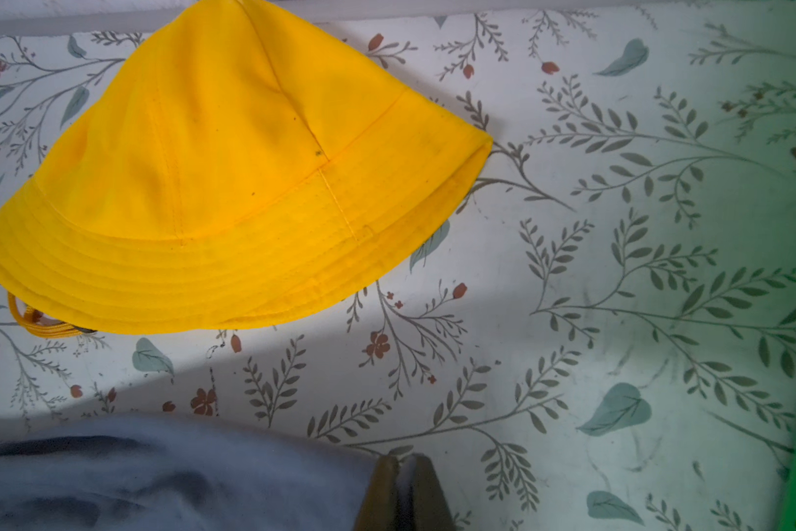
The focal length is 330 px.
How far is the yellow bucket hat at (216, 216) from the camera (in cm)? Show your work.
Actual size ~ 20.5 cm
Opposite edges: (115, 332), (361, 54)
Size in pixels = sqrt((361 - 115)**2 + (332 - 54)**2) = 371 px
Depth = focal length * actual size / size in pixels = 330 * 20.5 / 371 = 18.2 cm
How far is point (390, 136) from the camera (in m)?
0.176
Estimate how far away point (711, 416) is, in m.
0.146
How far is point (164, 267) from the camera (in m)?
0.192
